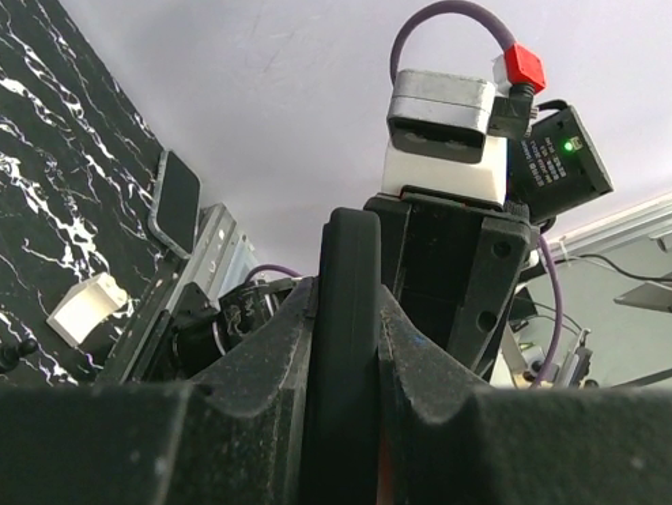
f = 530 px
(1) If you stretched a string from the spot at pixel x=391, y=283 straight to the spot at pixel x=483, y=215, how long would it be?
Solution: Roughly 5.1 centimetres in a straight line.
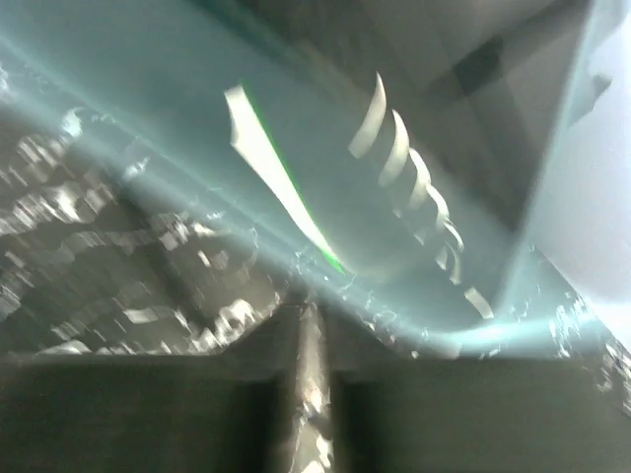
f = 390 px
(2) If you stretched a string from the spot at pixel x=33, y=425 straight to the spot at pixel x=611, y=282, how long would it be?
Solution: Roughly 77.1 centimetres in a straight line.
